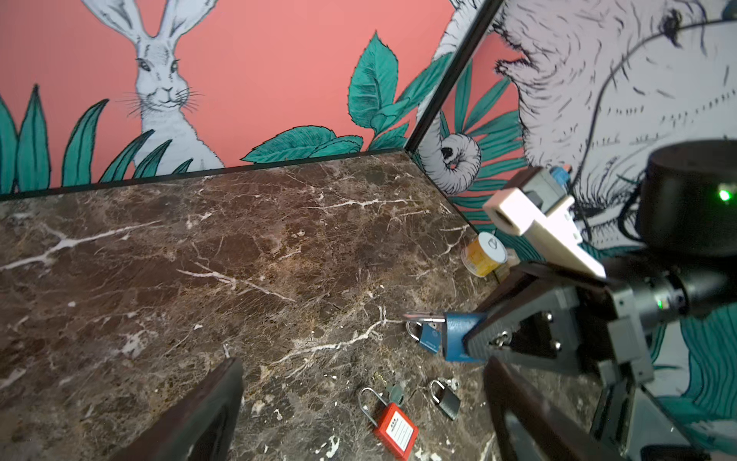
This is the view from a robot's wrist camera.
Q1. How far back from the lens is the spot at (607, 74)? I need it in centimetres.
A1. 50.9

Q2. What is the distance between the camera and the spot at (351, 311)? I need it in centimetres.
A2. 42.8

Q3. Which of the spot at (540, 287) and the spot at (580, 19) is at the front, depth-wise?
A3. spot at (540, 287)

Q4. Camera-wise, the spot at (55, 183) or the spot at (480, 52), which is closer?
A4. spot at (55, 183)

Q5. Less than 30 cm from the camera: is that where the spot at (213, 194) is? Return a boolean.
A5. False

